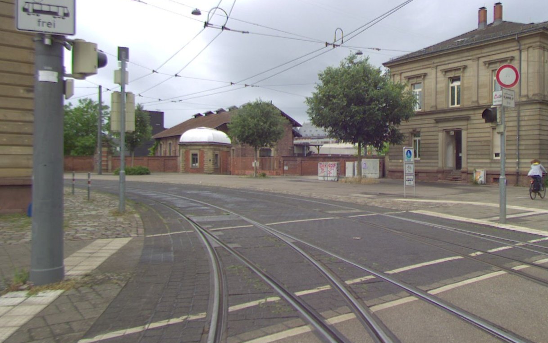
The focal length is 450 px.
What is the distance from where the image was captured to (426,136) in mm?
34325

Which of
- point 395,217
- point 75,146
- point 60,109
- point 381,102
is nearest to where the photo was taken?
point 395,217

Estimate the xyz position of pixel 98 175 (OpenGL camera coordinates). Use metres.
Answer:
(-18.52, -0.42, -49.70)

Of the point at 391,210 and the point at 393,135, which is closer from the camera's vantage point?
the point at 391,210

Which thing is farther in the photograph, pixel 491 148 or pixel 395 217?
pixel 491 148

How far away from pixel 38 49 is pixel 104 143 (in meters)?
44.3

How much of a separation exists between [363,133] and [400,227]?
21134 millimetres

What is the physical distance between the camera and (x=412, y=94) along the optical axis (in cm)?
3574

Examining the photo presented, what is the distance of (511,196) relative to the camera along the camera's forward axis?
67.3 feet

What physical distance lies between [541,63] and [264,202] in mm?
20844

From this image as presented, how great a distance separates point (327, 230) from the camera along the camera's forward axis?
397 inches

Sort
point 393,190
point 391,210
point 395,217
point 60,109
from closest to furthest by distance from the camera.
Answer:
1. point 395,217
2. point 391,210
3. point 393,190
4. point 60,109

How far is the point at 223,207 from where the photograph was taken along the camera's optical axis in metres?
16.1

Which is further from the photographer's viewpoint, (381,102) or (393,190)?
(381,102)

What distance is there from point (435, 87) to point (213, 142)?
26.3 m

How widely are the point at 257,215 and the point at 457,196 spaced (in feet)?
38.2

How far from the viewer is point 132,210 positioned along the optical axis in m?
15.0

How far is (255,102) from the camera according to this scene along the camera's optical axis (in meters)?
40.7

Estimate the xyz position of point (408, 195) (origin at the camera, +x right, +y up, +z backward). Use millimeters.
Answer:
(6805, -1184, -22056)

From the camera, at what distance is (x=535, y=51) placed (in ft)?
88.6

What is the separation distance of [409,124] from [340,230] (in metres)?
27.7

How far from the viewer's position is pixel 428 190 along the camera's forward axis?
25.6 meters

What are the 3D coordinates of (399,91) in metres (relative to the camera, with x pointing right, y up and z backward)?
(9.13, 5.60, -31.67)
